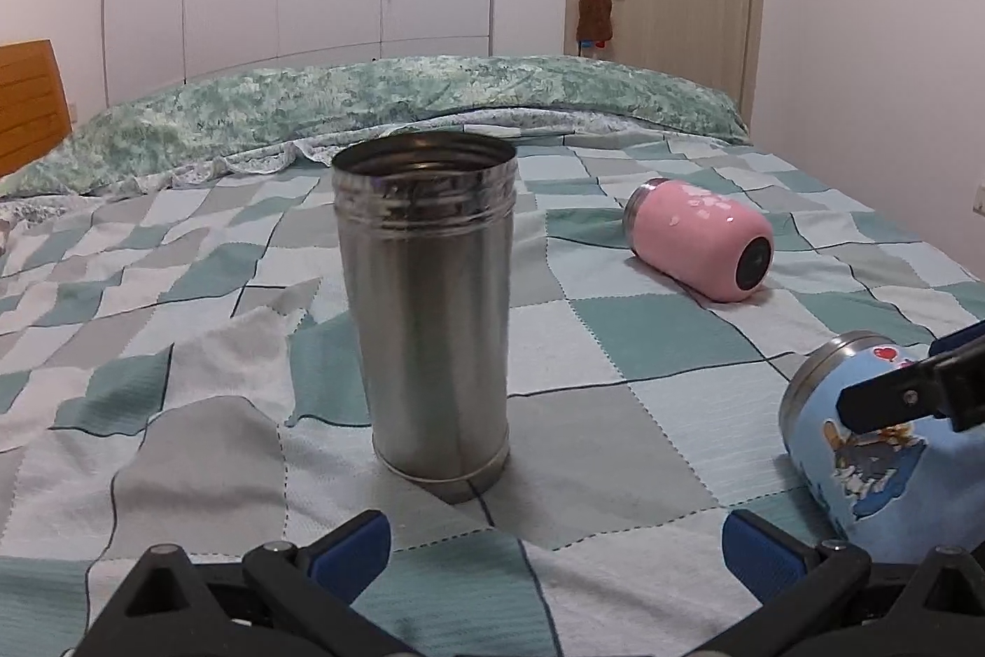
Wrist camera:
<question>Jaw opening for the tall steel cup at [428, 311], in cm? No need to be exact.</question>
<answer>6 cm</answer>
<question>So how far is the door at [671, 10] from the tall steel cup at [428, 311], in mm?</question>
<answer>2347 mm</answer>
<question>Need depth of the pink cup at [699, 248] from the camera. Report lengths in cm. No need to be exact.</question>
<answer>38 cm</answer>
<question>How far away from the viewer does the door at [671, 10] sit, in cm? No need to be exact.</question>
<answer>180 cm</answer>
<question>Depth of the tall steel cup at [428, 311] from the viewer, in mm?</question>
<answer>168 mm</answer>
